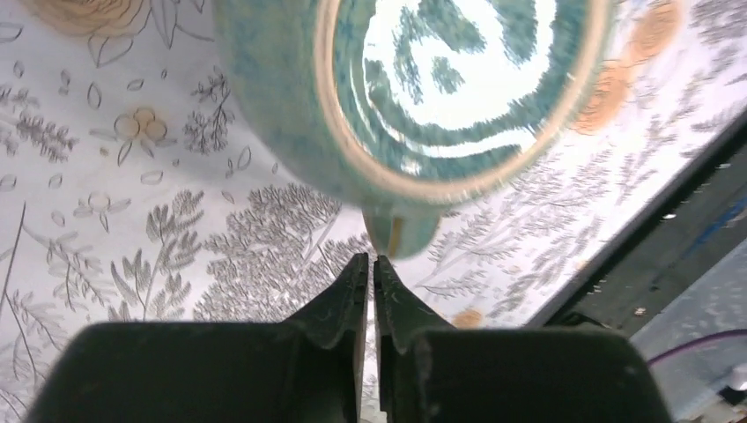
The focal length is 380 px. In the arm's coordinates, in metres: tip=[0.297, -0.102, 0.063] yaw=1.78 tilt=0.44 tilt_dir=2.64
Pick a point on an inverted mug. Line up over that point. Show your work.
Inverted mug: at (440, 88)
Spot straight below the gripper: (339, 198)
Offset right in the picture ≈ 0.009 m
Offset up in the picture ≈ 0.074 m
Picture right, in the arm's axes = (cos(yaw), sin(yaw)) = (cos(1.78), sin(1.78)) = (-0.208, 0.978)
Picture up, in the arm's axes = (-sin(yaw), cos(yaw)) = (-0.978, -0.208)
Move = offset right × picture right + offset up × picture up = 0.009 × (-0.208, 0.978) + 0.074 × (-0.978, -0.208) = (-0.074, -0.007) m
New position = tip + move = (0.297, -0.102) + (-0.074, -0.007) = (0.223, -0.109) m
Distance to move = √((-0.074)² + (-0.007)²) = 0.074 m
Lined up to begin with (within 0.02 m)? 0.074 ≥ 0.02, so no
